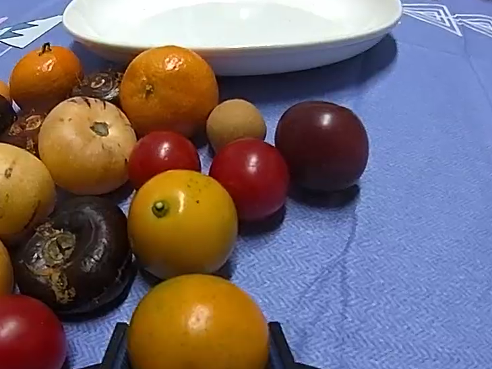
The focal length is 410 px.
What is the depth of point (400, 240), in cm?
14.9
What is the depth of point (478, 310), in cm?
12.3
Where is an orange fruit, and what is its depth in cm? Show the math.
Pixel: (166, 89)
Edges: (120, 91), (218, 91)
Size in the image = 218 - 120 = 98 px
Actual size: about 4.5 cm
Depth = focal length * actual size / size in the image = 410 * 4.5 / 98 = 18.8 cm
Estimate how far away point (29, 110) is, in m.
0.226
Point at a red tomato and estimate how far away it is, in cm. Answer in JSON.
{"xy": [17, 344], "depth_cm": 10.9}
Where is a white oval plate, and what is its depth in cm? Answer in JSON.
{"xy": [253, 13], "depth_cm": 30.1}
